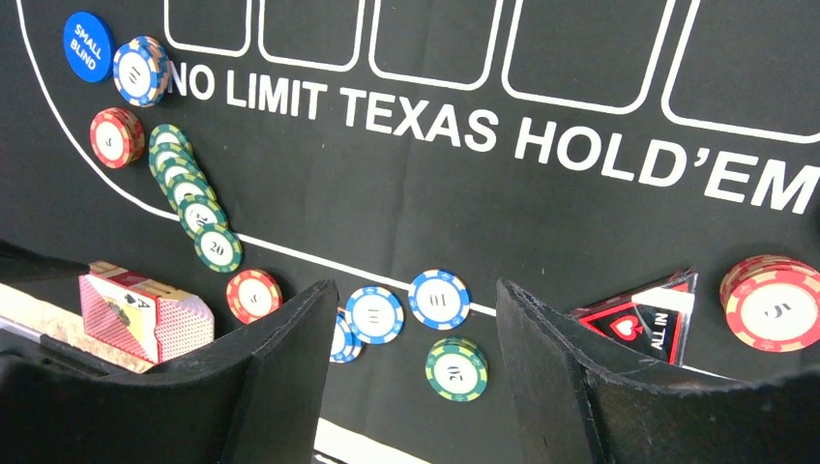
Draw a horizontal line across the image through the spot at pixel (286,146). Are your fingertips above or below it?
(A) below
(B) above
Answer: A
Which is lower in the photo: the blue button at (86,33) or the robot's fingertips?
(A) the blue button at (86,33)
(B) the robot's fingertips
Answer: B
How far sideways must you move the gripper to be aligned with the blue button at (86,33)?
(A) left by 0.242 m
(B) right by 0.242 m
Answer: A
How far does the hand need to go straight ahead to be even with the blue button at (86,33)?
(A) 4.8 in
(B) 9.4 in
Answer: B
